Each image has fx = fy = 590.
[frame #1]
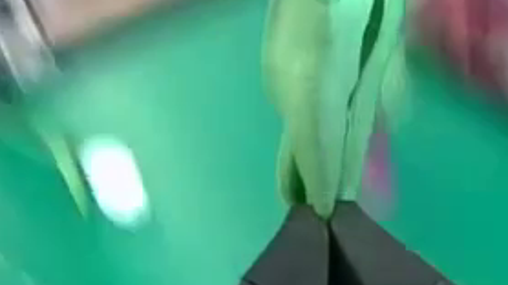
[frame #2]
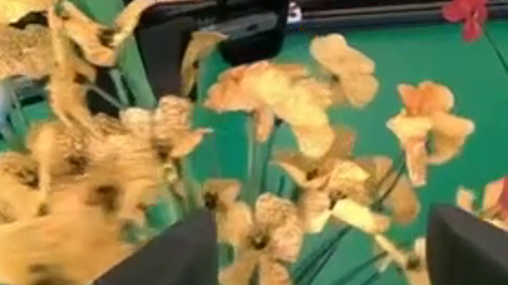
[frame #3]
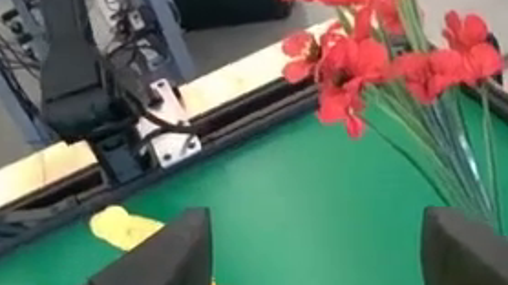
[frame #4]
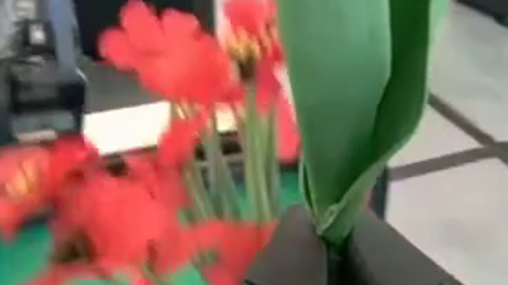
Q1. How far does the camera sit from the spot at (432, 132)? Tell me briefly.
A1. I'd estimate 224.6 centimeters.

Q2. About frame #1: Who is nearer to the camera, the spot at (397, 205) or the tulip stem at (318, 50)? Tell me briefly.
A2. Looks like the tulip stem at (318, 50).

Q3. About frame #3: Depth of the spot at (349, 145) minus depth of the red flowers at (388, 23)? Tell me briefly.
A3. by 35.3 centimeters

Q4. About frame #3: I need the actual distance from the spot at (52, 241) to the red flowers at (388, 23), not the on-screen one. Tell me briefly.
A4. Approximately 50.5 centimeters.

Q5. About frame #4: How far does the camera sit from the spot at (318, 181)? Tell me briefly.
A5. I'd estimate 9.7 centimeters.

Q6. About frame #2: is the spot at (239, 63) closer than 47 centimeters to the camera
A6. Yes.

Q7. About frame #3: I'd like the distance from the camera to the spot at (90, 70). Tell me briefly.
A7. Somewhere near 60.4 centimeters.

